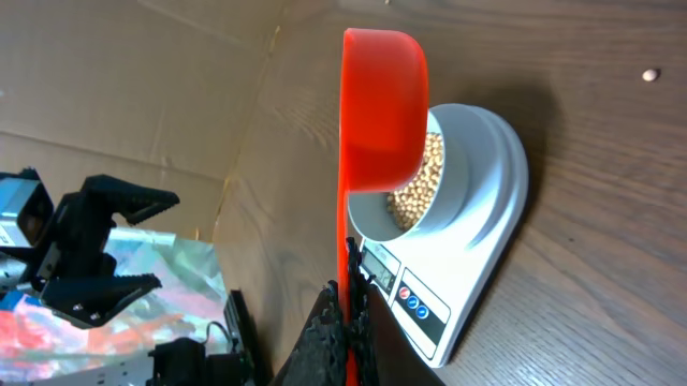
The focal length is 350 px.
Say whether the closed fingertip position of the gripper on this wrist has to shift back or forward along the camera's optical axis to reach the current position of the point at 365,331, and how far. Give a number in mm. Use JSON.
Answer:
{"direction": "back", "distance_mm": 26}

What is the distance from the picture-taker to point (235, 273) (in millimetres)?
827

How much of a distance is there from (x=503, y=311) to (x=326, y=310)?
238mm

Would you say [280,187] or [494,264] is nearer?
[494,264]

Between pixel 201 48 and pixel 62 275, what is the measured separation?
2.449ft

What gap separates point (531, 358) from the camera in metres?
0.247

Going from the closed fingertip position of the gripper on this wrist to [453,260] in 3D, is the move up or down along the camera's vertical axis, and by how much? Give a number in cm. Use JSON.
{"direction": "down", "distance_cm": 2.3}

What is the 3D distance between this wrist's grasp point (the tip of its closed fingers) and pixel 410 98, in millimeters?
74

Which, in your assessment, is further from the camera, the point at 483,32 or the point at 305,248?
the point at 305,248

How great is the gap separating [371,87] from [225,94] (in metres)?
0.937

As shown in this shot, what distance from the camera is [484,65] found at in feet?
1.107

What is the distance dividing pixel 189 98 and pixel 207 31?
17.7 centimetres

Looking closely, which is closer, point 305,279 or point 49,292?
point 49,292

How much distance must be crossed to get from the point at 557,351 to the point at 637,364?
4.3cm

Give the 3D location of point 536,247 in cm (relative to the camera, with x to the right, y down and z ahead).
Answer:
(14.8, 4.2, 26.1)

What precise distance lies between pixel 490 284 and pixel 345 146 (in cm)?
23.0

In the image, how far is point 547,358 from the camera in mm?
239

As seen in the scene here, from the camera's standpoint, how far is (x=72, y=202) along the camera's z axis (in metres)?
0.330

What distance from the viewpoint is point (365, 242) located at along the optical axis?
0.404 m

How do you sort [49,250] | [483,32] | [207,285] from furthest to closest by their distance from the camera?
[207,285] > [483,32] > [49,250]

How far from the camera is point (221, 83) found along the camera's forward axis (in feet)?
3.104

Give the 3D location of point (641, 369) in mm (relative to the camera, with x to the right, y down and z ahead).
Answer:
(173, 102, 198)

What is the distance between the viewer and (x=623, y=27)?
0.242 meters

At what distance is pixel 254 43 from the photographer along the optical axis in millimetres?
942

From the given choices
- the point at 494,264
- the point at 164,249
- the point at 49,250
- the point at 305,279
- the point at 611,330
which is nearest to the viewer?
the point at 611,330

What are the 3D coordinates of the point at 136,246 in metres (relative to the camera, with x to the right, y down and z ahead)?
(-0.599, 0.162, 1.021)

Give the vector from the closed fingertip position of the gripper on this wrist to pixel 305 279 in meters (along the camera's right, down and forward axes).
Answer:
(-0.054, 0.103, 0.449)
